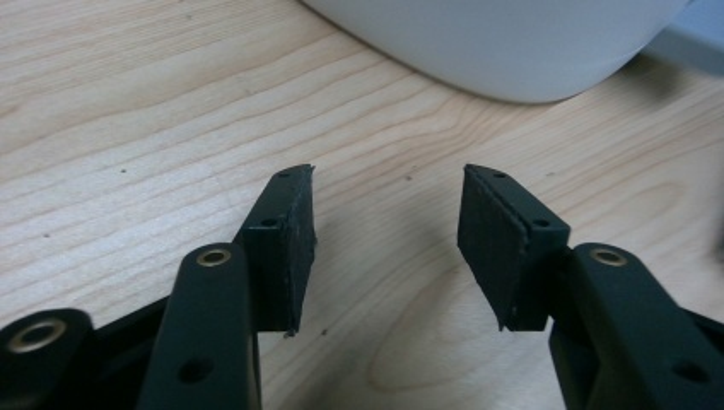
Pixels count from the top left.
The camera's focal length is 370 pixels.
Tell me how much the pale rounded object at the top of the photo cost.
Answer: The photo doesn't show what it cost, so I can't tell.
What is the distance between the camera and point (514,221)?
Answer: 0.075 m
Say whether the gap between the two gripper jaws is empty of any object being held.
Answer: Yes, the jaws are open and nothing is held between them.
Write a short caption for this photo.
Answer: Open black gripper over a wood-grain surface
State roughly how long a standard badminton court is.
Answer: A standard badminton court is about 13.4 metres long.
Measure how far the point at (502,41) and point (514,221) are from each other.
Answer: 0.071 m
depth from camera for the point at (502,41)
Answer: 0.117 m
